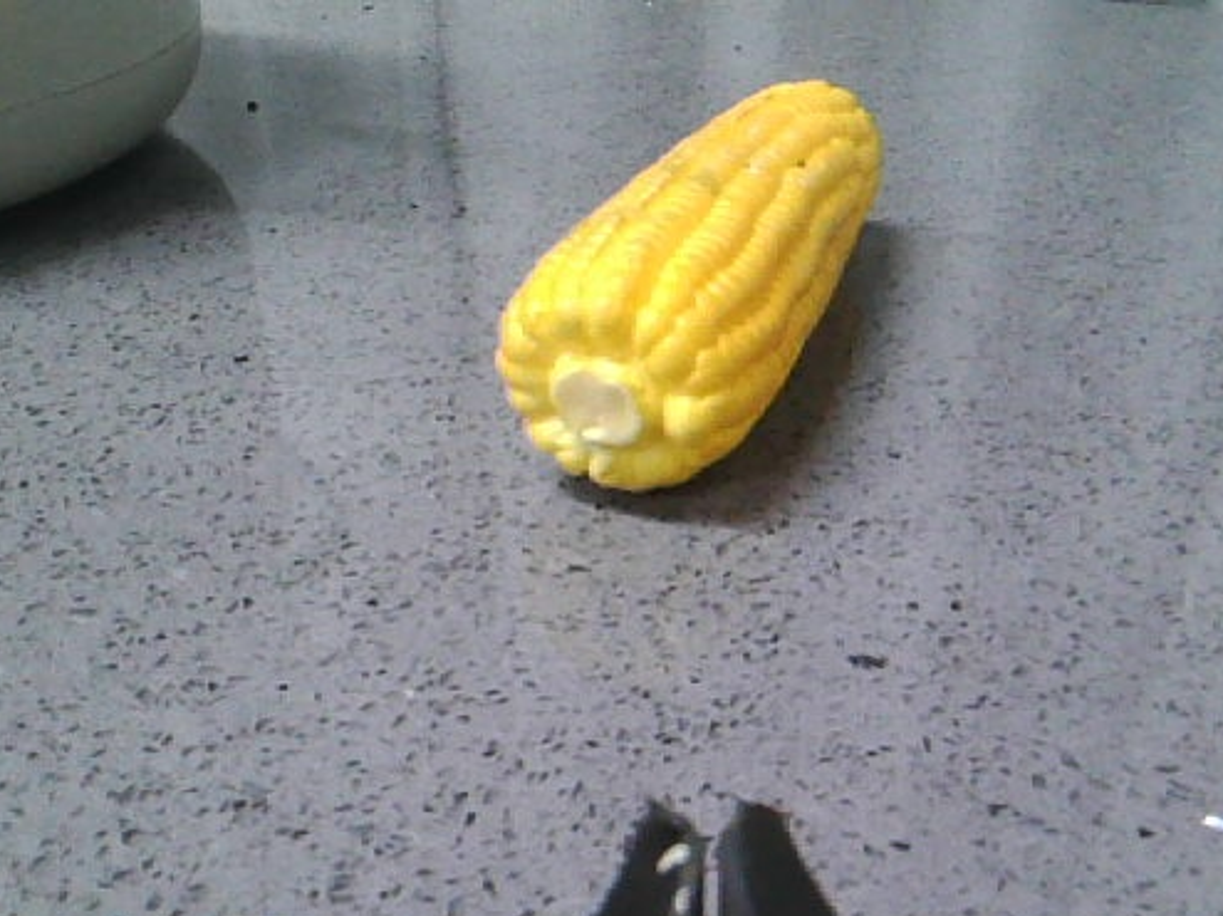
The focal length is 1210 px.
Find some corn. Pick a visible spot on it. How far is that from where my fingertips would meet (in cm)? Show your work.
Where the fingertips would meet: at (707, 897), depth ≈ 11.7 cm
Corn: at (691, 278), depth ≈ 21.6 cm
Ahead = object depth - fingertip depth = 21.6 - 11.7 = 9.9 cm
Right of the fingertips ≈ -0.2 cm
Down from the fingertips ≈ -8.4 cm
Straight-line distance = √(ahead² + right² + down²) = √(9.9² + (-0.2)² + (-8.4)²) = 13.0 cm
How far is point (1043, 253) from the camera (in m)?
0.338
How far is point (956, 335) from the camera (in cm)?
29.7
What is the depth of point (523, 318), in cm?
21.5
